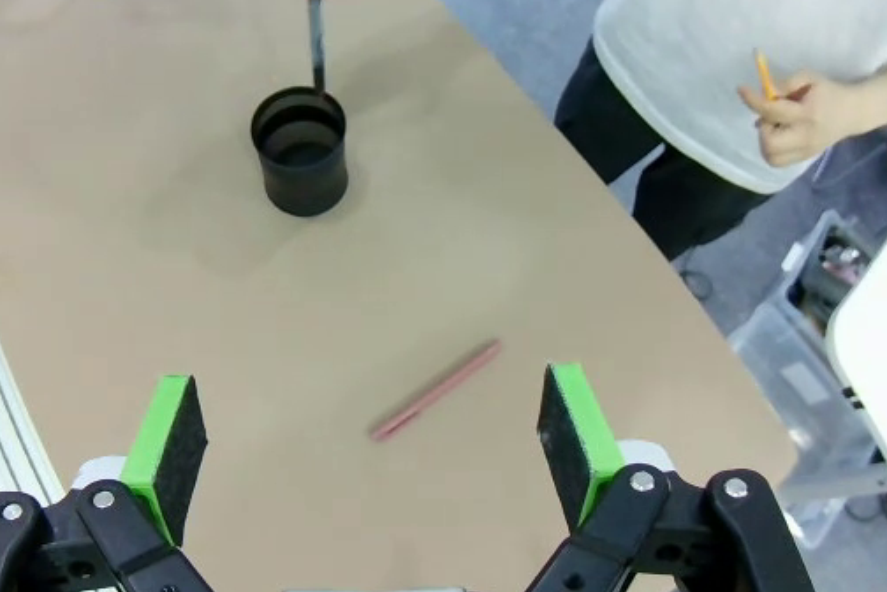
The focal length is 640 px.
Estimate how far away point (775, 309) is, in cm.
134.3
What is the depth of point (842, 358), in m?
0.536
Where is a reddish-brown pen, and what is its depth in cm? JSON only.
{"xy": [435, 388], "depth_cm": 53.4}
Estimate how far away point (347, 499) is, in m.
0.500
